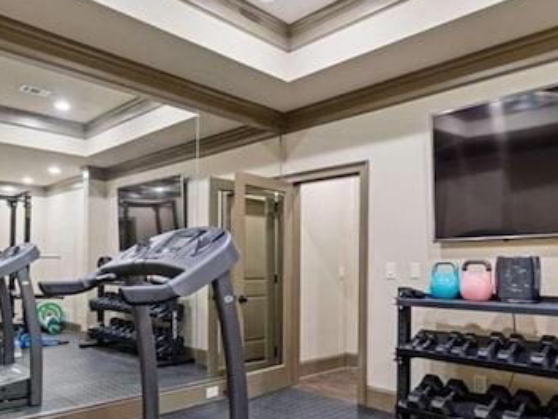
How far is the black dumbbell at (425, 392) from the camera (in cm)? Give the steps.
Edge pixels: (436, 375), (415, 407)
Actual size ≈ 29.1 cm
Apparent size = √((436 − 415)² + (407 − 375)²) = 38 px
Focal length ≈ 480 px
Depth = focal length × actual size ÷ apparent size = 480 × 29.1 ÷ 38 = 367.6 cm
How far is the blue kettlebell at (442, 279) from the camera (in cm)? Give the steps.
Edge pixels: (444, 260), (444, 299)
Actual size ≈ 28.9 cm
Apparent size = 299 − 260 = 39 px
Depth = focal length × actual size ÷ apparent size = 480 × 28.9 ÷ 39 = 355.7 cm
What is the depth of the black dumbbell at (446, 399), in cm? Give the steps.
Edge pixels: (461, 380), (438, 413)
Actual size ≈ 29.5 cm
Apparent size = √((461 − 438)² + (413 − 380)²) = 40 px
Depth = focal length × actual size ÷ apparent size = 480 × 29.5 ÷ 40 = 354.0 cm
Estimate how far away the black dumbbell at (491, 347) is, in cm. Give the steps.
Edge pixels: (478, 346), (505, 346)
Actual size ≈ 18.4 cm
Apparent size = 505 − 478 = 27 px
Depth = focal length × actual size ÷ apparent size = 480 × 18.4 ÷ 27 = 327.1 cm
